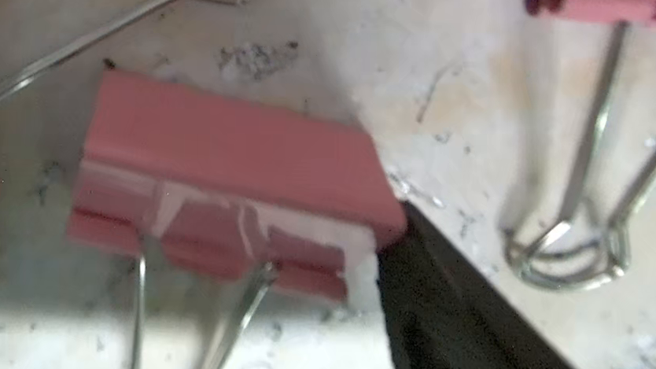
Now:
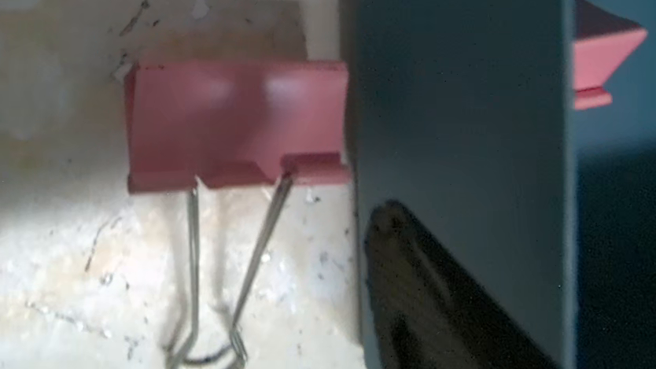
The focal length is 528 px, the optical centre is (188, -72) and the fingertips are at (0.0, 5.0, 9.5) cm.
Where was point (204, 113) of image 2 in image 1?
out of view
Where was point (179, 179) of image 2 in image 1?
[616, 2]
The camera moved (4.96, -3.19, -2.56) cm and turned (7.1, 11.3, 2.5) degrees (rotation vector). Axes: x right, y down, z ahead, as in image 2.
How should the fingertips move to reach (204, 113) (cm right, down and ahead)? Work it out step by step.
Match in image 1: out of view, so can't triangulate
Depth by eye ≈ 11.5 cm
Right of the camera ≈ 0.4 cm
Down from the camera ≈ 3.8 cm
From the fingertips = (right, down, depth) − fingertips = (0.4, 3.8, 11.5) − (0.0, 5.0, 9.5) = (0.4, -1.2, 2.0) cm
Between the fingers? no
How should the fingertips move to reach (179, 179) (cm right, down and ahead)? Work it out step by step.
Match in image 1: (616, 2)
Lens distortion: small
With the camera's turn undone = (616, 2) rotated by (-7.1, -11.3, -2.5) degrees = (476, 42)
Parallax in x = 476 − 179 = 297 px
Pixels from centre = 476 − 188 = 288 px
Depth = (focal length × move right − pixels from centre × move ahead) / parallax = (528 × 4.96 − 288 × (-2.56)) / 297 = (2618.88 − (-737.28)) / 297 = 3356.16 / 297 = 11.3 cm
Right of the camera ≈ -0.2 cm
Down from the camera ≈ 5.0 cm
From the fingertips = (right, down, depth) − fingertips = (-0.2, 5.0, 11.3) − (0.0, 5.0, 9.5) = (-0.2, 0.0, 1.8) cm
Between the fingers? no
